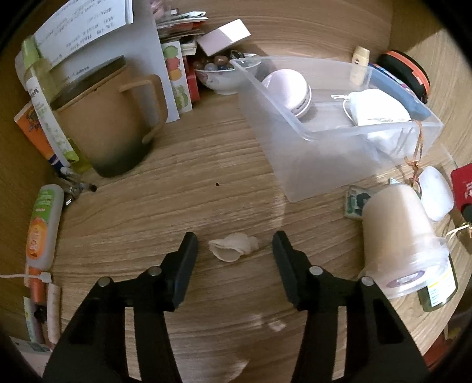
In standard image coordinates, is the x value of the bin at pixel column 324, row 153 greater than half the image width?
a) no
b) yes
b)
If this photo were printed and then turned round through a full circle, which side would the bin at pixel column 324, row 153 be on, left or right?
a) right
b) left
a)
